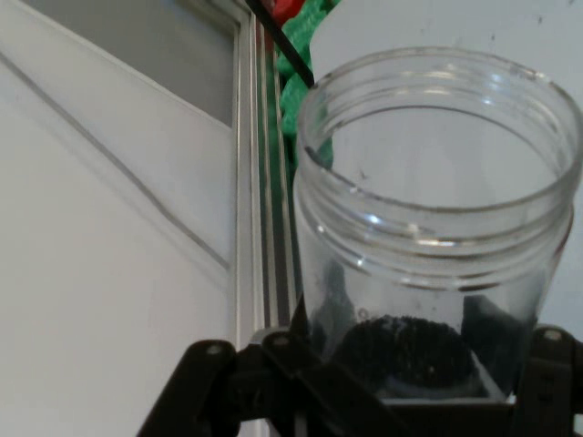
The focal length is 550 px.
By my estimate, the spot at 2,106 is 58.8 centimetres from the camera.
By my estimate, the spot at 465,20 is 49.6 centimetres from the camera.
By my estimate, the spot at 3,42 is 63.1 centimetres from the camera.
By my estimate, the spot at 396,21 is 58.2 centimetres from the camera.
By my estimate, the spot at 107,51 is 75.0 centimetres from the camera.
By my estimate, the spot at 38,104 is 62.0 centimetres from the camera.
